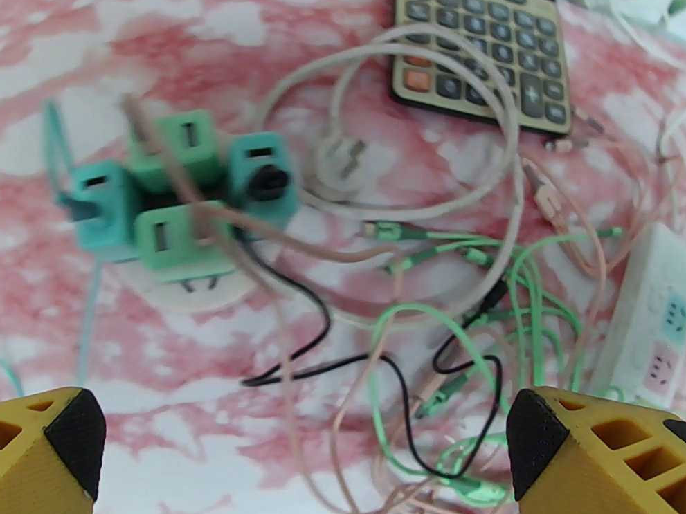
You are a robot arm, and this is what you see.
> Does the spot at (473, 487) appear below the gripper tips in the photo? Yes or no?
yes
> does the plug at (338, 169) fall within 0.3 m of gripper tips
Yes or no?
yes
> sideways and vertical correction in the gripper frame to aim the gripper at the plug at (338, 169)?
right by 0.034 m and down by 0.027 m
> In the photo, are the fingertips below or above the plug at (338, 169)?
below
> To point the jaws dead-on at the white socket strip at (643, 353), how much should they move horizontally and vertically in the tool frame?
right by 0.242 m and down by 0.123 m
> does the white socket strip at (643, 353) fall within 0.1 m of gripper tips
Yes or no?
no
